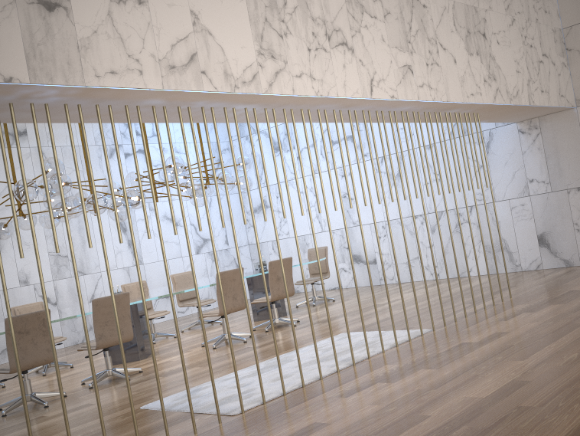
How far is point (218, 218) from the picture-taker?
1559cm

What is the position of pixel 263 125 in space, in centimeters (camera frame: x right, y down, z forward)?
(-60, -210, 1541)

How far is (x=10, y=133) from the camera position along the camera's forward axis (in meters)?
12.3

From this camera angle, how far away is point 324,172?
14348 mm

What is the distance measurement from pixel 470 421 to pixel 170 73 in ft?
10.3

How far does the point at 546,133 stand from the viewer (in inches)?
436

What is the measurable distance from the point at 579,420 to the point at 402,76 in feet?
14.1

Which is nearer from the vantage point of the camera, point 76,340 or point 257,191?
point 76,340

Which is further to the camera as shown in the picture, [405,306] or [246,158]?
[246,158]

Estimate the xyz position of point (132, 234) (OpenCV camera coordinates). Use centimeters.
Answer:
(-112, 11, 482)

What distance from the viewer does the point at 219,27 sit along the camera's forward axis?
5.36 m

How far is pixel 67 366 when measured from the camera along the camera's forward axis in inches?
388

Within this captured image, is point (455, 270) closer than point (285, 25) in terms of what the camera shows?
No

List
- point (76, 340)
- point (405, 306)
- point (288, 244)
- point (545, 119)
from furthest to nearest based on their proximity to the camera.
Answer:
point (288, 244), point (76, 340), point (545, 119), point (405, 306)

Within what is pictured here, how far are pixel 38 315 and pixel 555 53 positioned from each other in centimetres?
823

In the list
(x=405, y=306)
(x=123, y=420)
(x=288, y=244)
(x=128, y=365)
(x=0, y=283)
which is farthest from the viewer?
(x=288, y=244)

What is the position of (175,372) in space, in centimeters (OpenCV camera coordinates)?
(-130, 176, 771)

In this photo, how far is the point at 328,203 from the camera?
14.3 meters

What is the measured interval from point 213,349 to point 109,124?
22.0ft

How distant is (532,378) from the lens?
4826 mm

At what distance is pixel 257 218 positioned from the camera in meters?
15.9

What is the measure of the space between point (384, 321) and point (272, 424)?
4120 mm

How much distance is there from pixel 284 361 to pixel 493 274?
19.8 ft
